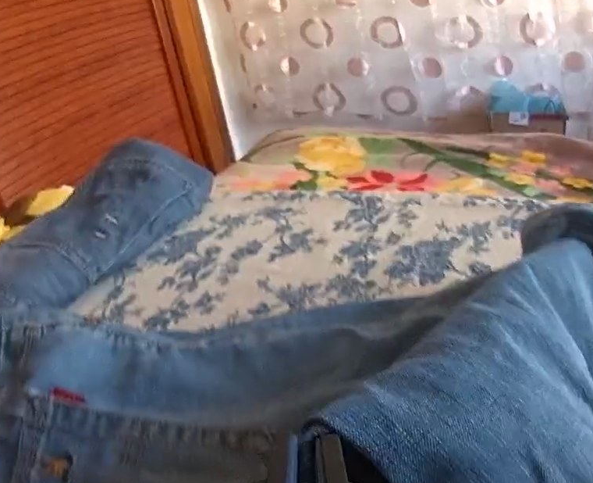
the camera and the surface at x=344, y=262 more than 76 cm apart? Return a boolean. False
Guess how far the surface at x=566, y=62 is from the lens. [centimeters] 166.1 cm
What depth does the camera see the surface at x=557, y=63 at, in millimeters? 1684 mm
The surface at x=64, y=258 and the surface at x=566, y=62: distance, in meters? 1.975 m
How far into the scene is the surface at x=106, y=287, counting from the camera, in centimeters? 40.9 cm
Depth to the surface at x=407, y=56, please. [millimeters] 1945 mm
